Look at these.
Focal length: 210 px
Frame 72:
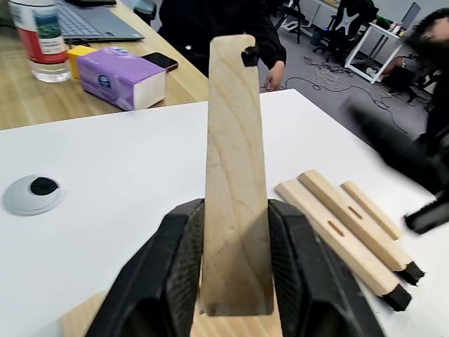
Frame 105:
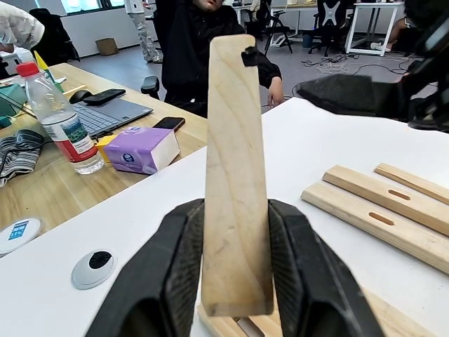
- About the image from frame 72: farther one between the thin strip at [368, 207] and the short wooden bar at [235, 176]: thin strip
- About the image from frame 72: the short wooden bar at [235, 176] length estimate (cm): 13.9
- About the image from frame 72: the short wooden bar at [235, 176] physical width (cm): 2.6
